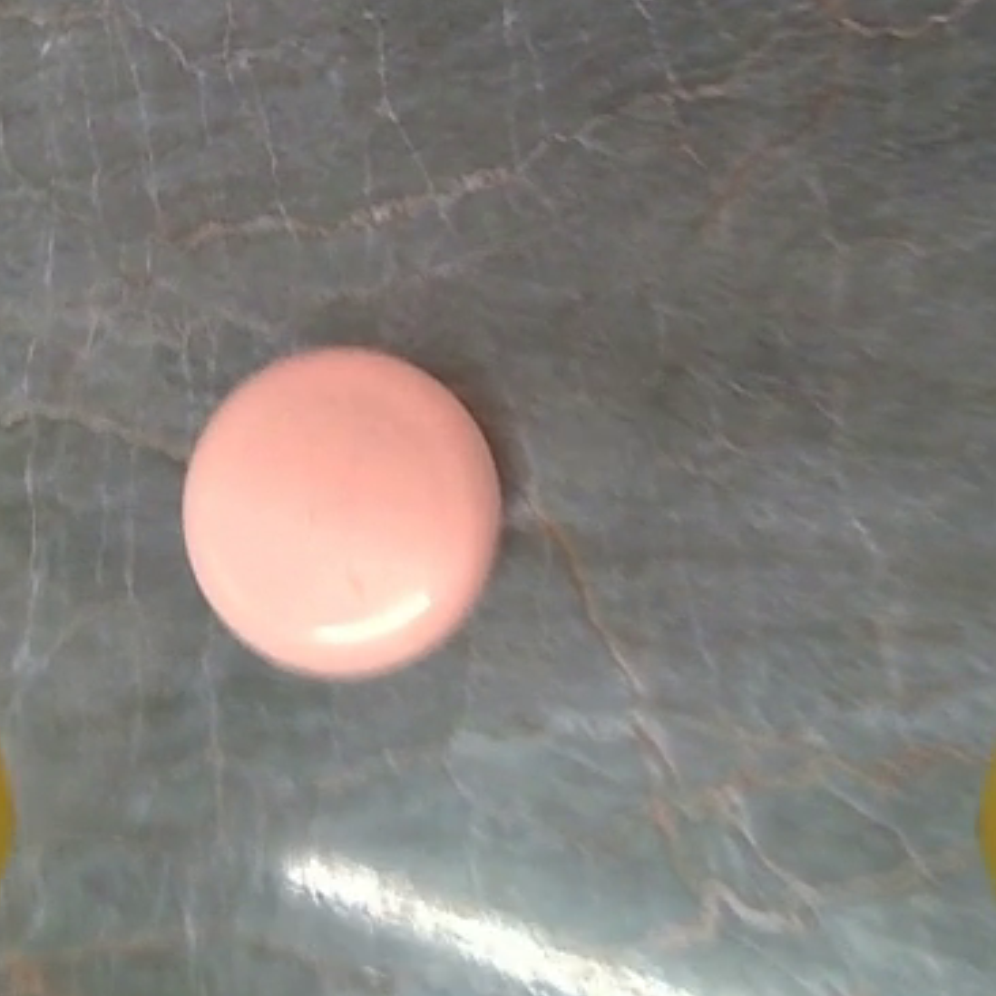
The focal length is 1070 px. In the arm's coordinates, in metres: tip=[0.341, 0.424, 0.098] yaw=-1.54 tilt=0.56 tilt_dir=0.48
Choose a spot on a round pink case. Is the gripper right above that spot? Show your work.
Round pink case: at (341, 512)
Spot straight below the gripper: (616, 618)
Gap right in the image ≈ -0.038 m
Gap up in the image ≈ 0.016 m
Image right, in the arm's axes = (cos(yaw), sin(yaw)) = (cos(-1.54), sin(-1.54)) = (0.031, -1.000)
Image up, in the arm's axes = (-sin(yaw), cos(yaw)) = (1.000, 0.031)
Move = gap right × image right + gap up × image up = -0.038 × (0.031, -1.000) + 0.016 × (1.000, 0.031) = (0.015, 0.038) m
Goal = tip + move = (0.341, 0.424) + (0.015, 0.038) = (0.356, 0.462) m
Distance to move = √(0.015² + 0.038²) = 0.041 m
Lined up (within 0.02 m)? 0.041 ≥ 0.02, so no
